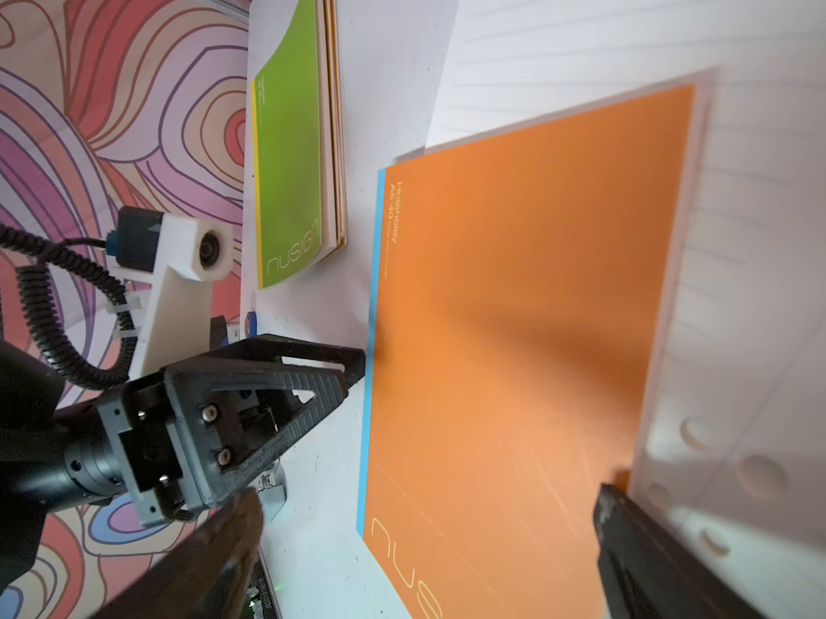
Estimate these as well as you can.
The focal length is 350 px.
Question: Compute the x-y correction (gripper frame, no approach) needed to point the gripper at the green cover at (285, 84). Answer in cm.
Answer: Shift 13.9 cm left and 11.8 cm up.

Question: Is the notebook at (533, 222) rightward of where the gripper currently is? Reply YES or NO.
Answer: YES

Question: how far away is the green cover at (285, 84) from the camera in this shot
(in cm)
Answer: 31.4 cm, roughly.

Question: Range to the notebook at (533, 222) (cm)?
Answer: Somewhere near 12.1 cm.

